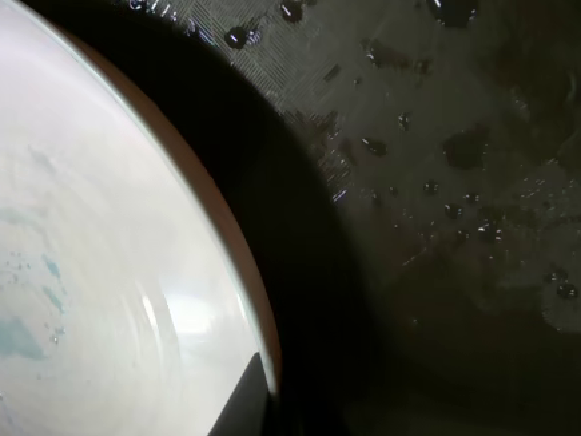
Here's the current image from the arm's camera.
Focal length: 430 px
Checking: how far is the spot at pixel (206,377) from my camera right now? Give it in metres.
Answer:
0.105 m.
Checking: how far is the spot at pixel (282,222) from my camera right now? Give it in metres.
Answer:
0.089 m.
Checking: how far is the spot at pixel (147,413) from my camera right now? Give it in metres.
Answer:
0.120 m.
